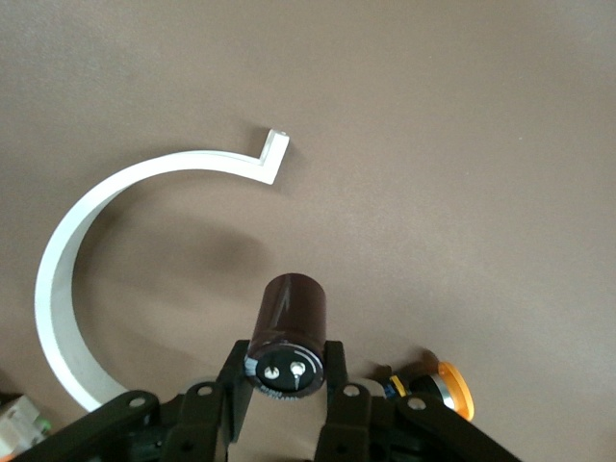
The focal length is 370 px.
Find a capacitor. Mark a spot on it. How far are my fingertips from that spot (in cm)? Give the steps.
Where the fingertips would meet: pixel (287, 376), depth ≈ 16.4 cm
Capacitor: pixel (287, 332), depth ≈ 13.6 cm
Ahead = object depth − fingertip depth = 13.6 − 16.4 = -2.8 cm
Right of the fingertips ≈ 0.2 cm
Down from the fingertips ≈ -2.7 cm
Straight-line distance = √(ahead² + right² + down²) = √((-2.8)² + 0.2² + (-2.7)²) = 3.9 cm
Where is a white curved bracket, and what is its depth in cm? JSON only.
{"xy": [67, 269], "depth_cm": 18.3}
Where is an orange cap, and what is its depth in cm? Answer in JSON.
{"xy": [460, 390], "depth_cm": 23.6}
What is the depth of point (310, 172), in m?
0.212
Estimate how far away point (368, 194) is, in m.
0.223
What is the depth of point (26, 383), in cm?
19.9
